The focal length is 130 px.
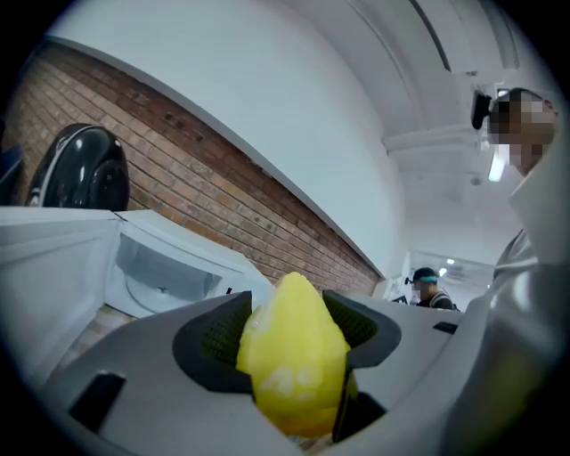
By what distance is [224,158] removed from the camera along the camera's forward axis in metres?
0.554

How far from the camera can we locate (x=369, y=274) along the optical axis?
1.736 m

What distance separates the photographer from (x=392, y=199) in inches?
61.57

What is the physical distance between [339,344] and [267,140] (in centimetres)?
64.7

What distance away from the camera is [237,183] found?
0.606 metres

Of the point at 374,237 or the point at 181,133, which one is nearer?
the point at 181,133

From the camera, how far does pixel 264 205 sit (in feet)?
2.306

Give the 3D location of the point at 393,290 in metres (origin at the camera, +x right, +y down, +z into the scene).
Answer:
(2.287, 1.364, 2.263)

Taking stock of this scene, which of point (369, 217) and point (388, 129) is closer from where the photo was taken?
point (369, 217)

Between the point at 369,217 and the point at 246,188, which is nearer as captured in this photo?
the point at 246,188

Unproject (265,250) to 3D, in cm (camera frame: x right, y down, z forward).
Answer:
(-11.1, 13.3, 73.9)

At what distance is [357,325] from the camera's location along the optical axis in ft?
0.224

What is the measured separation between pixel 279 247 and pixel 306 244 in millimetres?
222

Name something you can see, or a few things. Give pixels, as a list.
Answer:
- corn (294,357)

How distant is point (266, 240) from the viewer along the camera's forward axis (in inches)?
28.94

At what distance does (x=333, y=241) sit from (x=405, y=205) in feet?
8.109

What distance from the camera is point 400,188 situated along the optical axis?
6.008ft

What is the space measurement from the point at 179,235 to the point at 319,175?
701mm
